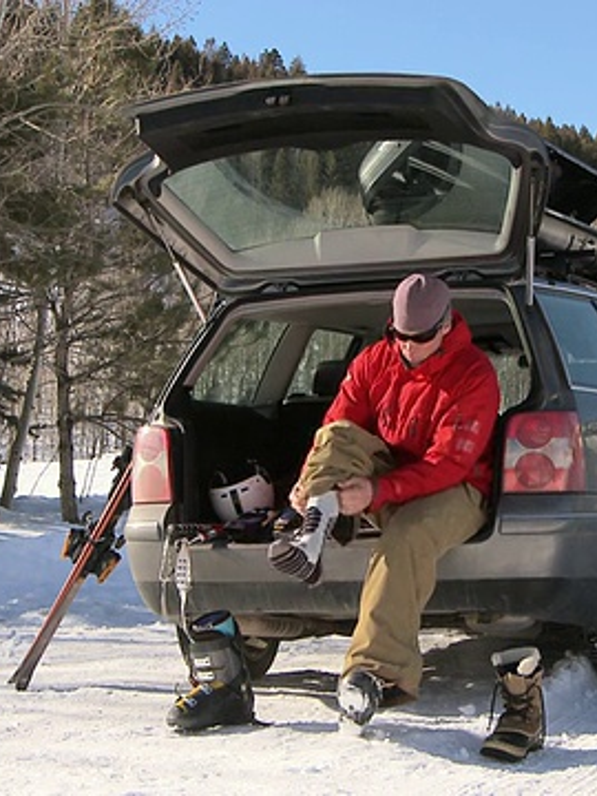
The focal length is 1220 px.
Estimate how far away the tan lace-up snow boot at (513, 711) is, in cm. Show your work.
Edges: (526, 646), (512, 762)
Actual span ≈ 36.1 cm
Apparent span = √((526 - 512)² + (762 - 646)²) = 117 px
Depth = focal length × actual span / apparent span = 1220 × 36.1 / 117 = 376.4 cm
